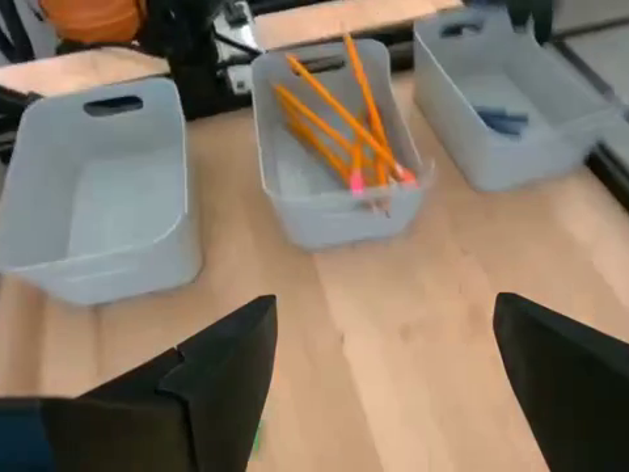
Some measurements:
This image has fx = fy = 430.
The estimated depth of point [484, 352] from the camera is 0.325 m.
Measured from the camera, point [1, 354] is 0.358 m away.
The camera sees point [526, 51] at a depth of 0.463 m.
